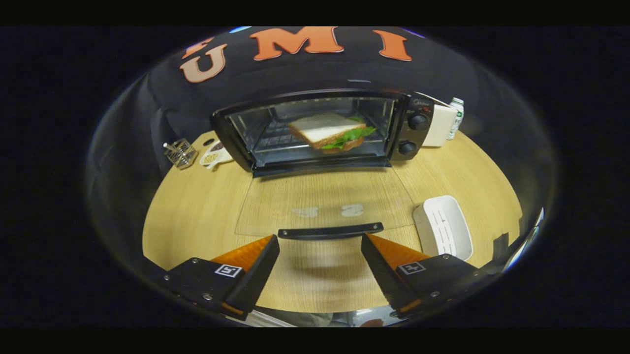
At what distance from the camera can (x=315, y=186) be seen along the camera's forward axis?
321 mm

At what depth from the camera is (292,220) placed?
0.276 m

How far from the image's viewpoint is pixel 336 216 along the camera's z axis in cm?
27.3

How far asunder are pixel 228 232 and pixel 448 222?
397 millimetres

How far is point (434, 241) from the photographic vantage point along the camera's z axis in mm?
166

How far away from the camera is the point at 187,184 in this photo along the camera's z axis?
0.384 metres

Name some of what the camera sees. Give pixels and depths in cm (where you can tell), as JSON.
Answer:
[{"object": "glass door", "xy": [325, 197]}, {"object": "door handle", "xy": [330, 230]}, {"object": "small wire basket", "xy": [180, 153]}, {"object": "bottle", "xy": [455, 118]}, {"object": "white tray", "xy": [445, 225], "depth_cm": 18.7}, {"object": "cup", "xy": [214, 154], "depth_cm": 46.5}]

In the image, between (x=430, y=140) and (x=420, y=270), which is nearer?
(x=420, y=270)

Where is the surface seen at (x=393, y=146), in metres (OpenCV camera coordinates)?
(0.143, -0.082, 0.278)

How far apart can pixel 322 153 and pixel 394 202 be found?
0.185 metres

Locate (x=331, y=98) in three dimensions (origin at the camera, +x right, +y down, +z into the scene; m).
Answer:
(0.018, -0.142, 0.203)

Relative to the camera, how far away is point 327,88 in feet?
0.644

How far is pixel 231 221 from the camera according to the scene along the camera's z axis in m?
0.286

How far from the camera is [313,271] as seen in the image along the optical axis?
0.209 metres

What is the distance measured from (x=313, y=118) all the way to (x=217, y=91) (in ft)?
2.186

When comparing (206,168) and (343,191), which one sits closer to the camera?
(343,191)

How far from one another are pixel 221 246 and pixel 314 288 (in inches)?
7.75

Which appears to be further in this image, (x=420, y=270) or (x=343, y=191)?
(x=343, y=191)
